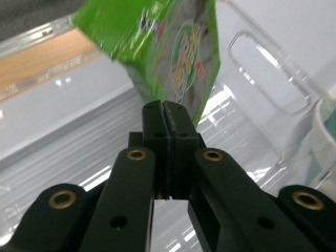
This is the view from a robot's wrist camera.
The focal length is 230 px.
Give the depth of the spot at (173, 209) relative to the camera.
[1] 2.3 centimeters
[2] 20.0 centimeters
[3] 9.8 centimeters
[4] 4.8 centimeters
[2]
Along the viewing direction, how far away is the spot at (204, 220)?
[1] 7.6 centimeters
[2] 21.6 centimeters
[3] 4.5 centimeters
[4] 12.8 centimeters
[1]
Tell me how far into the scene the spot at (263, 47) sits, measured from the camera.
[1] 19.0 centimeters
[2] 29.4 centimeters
[2]
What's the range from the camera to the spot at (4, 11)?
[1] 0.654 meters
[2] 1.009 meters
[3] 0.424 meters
[2]
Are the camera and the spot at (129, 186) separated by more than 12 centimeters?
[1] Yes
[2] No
[2]
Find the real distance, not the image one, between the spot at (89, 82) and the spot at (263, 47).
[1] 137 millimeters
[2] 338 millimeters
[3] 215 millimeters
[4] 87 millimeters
[3]
